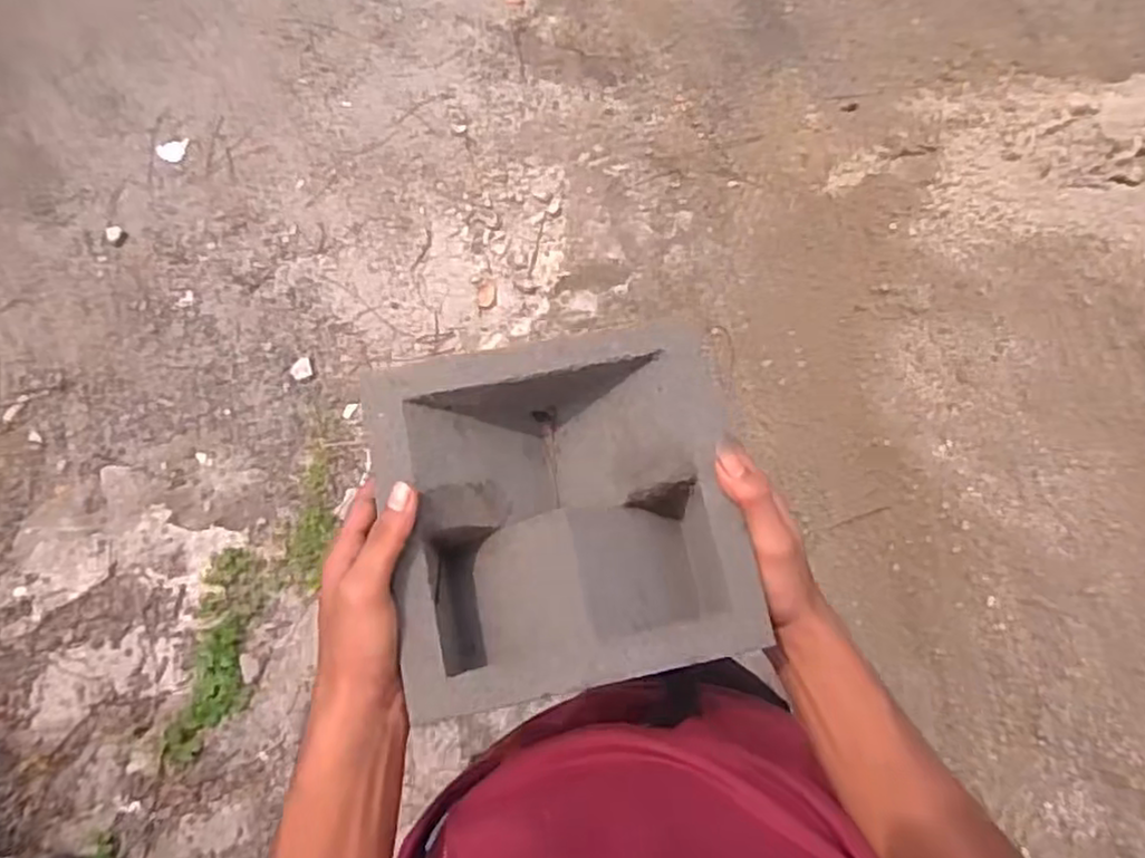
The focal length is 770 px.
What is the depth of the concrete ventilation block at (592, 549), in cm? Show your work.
Opposite edges: (395, 603), (746, 528)
Physical size ≈ 21.4 cm
Size in pixels = √((746 - 395)² + (603 - 528)²) = 359 px
Depth = focal length × physical size / size in pixels = 770 × 21.4 / 359 = 45.9 cm
